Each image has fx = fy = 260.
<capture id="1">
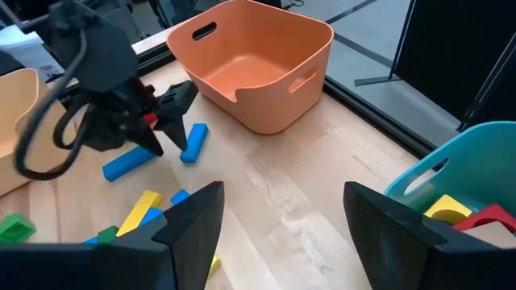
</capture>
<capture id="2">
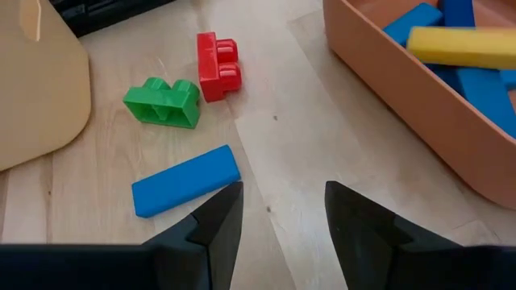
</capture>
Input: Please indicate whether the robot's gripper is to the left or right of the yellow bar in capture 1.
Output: right
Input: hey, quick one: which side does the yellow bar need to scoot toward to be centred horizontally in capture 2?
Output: left
